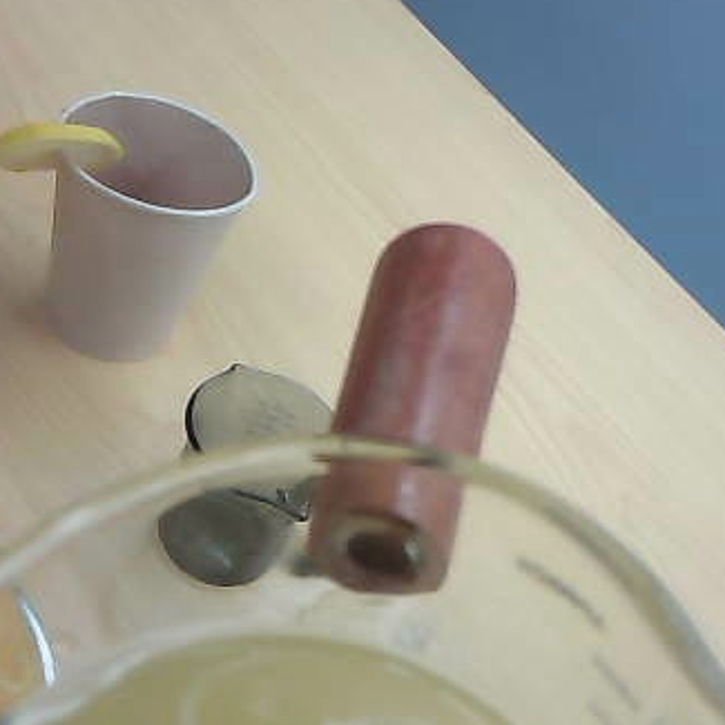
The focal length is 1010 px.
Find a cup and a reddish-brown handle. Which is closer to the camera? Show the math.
Cup: pixel (141, 224), depth ≈ 37.4 cm
Reddish-brown handle: pixel (424, 364), depth ≈ 10.5 cm
Comparison: 10.5 < 37.4
Closer to the camera: reddish-brown handle
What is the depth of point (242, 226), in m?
0.54
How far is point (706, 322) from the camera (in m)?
0.69
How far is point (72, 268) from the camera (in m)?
0.40
